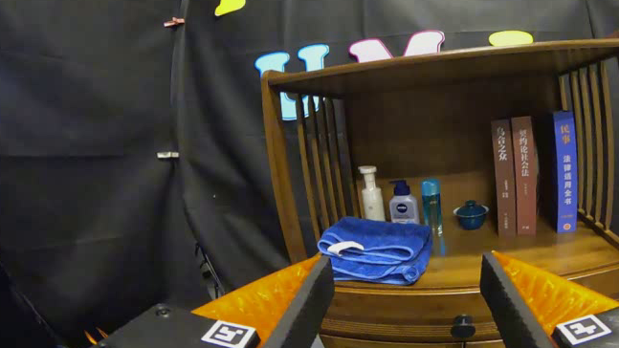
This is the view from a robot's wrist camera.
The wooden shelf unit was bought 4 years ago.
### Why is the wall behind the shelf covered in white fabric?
The fabric behind the shelf is actually dark, not white.

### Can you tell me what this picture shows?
A gripper with orange and black fingers faces a wooden shelf holding a blue cloth, some bottles, a small lidded pot and a few books, with dark fabric hanging behind it.

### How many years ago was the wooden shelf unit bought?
The wooden shelf unit was bought 4 years ago.

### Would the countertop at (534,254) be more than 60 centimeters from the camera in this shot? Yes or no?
no

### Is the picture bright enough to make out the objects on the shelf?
Yes, bright enough

